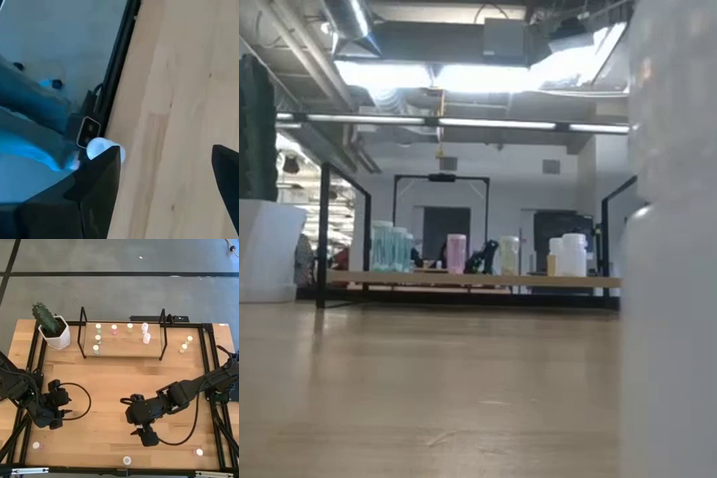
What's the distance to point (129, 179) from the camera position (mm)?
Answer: 315
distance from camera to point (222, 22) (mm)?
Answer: 326
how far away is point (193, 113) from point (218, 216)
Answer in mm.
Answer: 140
